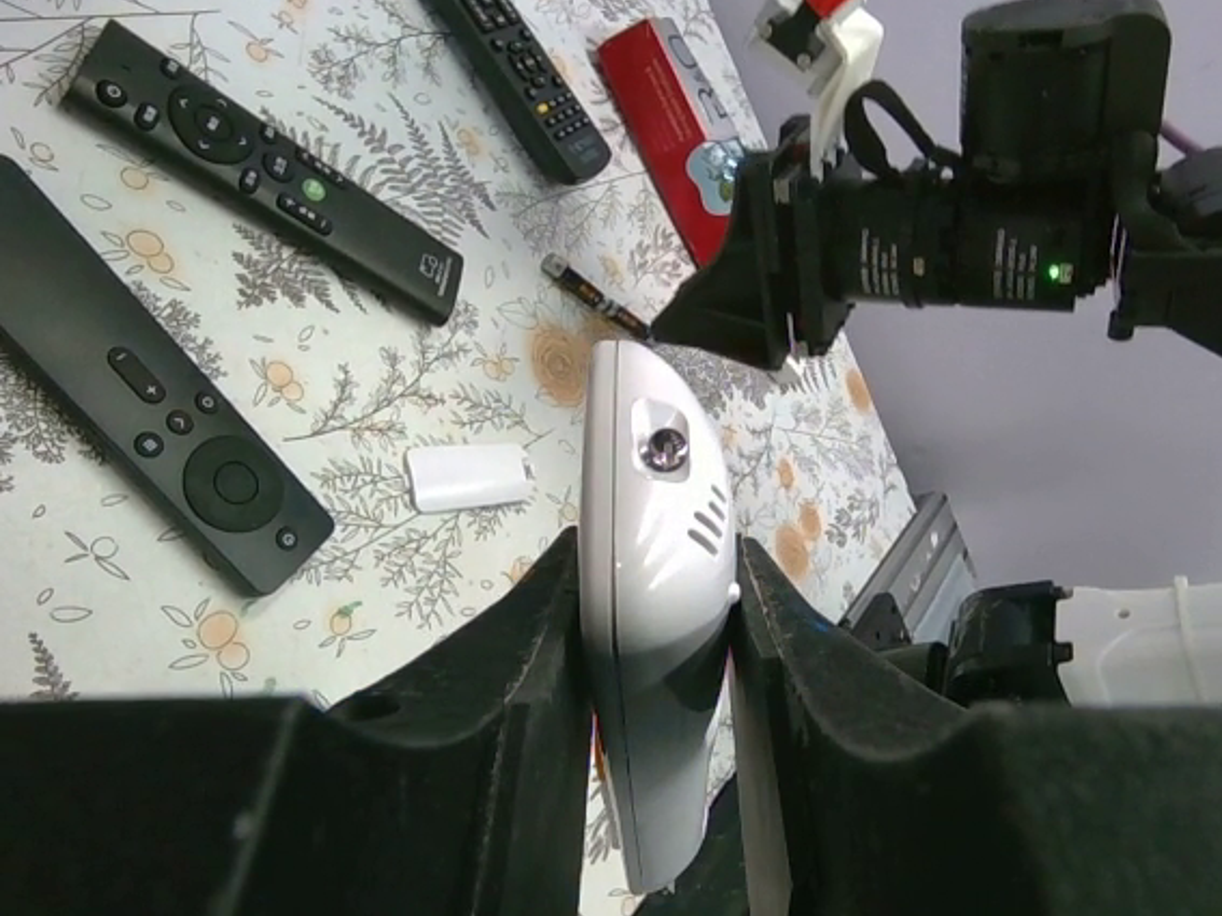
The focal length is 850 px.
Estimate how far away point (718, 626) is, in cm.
10.7
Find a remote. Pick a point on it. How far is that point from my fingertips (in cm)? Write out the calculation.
Where the fingertips would meet: at (665, 552), depth ~ 14.9 cm
Remote: at (74, 324), depth ~ 24.7 cm
Forward = object depth - fingertip depth = 24.7 - 14.9 = 9.8 cm
Right of the fingertips ~ -17.5 cm
Down from the fingertips ~ -5.5 cm
Total distance = sqrt(forward**2 + right**2 + down**2) = sqrt(9.8**2 + (-17.5)**2 + (-5.5)**2) = 20.8 cm
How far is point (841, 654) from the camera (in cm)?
9.0
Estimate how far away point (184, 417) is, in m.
0.263
